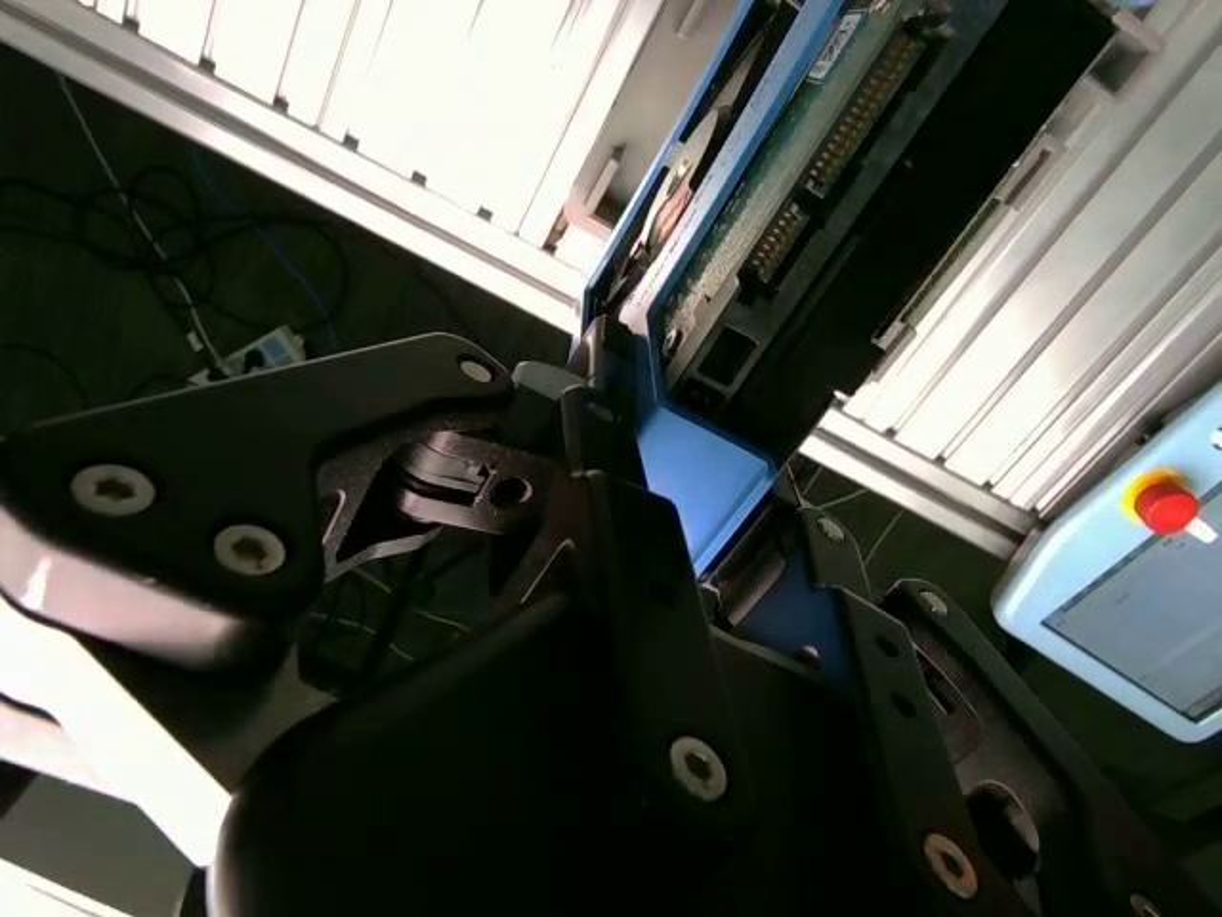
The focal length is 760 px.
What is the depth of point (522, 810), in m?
0.063
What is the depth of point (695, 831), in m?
0.061
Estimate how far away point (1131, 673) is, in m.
0.518
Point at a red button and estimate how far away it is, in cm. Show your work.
Pixel: (1165, 505)
Opposite edges: (1147, 525), (1185, 487)
Span in pixels = √((1185 − 1147)² + (525 − 487)²) = 54 px
Actual span ≈ 2.9 cm
Distance = focal length × actual span ÷ span in pixels = 760 × 2.9 ÷ 54 = 40.8 cm
